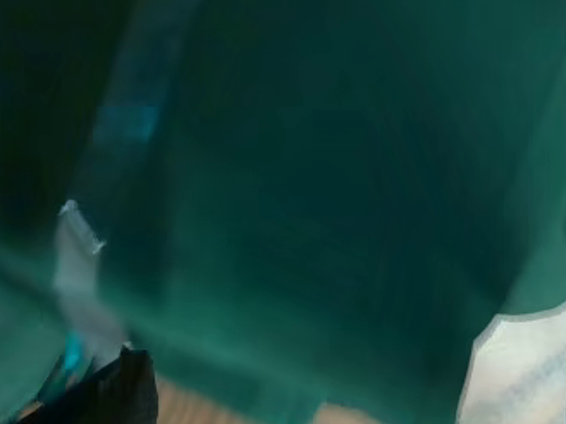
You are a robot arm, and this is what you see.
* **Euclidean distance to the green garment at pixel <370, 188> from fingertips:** 1.6 in.
